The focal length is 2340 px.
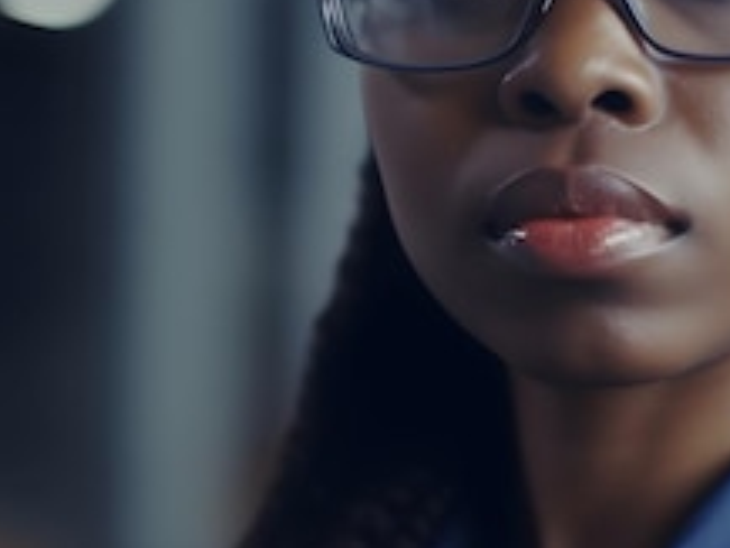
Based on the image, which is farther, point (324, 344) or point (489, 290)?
point (324, 344)

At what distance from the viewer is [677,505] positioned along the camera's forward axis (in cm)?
105

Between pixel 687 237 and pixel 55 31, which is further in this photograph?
pixel 55 31

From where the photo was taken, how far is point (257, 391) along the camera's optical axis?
4.89 metres

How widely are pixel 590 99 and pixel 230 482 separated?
136 inches

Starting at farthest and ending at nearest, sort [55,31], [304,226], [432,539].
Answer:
[55,31], [304,226], [432,539]

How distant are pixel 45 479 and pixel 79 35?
2.72 m

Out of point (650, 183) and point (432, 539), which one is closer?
point (650, 183)

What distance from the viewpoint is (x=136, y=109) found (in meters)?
4.14

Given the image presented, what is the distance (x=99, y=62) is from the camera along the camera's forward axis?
15.3 feet

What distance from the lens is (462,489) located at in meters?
1.15

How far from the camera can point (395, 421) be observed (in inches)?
46.7

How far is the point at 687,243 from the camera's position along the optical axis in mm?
956

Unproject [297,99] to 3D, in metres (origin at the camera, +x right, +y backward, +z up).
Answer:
(-0.11, -3.82, 0.28)

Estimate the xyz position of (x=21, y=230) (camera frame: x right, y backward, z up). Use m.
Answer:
(-1.53, -10.81, 0.20)

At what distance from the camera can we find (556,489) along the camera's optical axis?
3.55 ft

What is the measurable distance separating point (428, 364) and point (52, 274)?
9.96m

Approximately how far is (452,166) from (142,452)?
10.2 ft

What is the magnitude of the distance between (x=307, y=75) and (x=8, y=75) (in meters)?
5.95

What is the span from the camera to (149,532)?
4075 mm

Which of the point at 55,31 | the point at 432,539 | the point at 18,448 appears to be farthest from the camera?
the point at 18,448

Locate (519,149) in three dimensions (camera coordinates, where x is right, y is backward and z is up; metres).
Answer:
(0.06, -0.95, 0.05)

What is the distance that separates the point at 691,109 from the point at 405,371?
0.30 meters
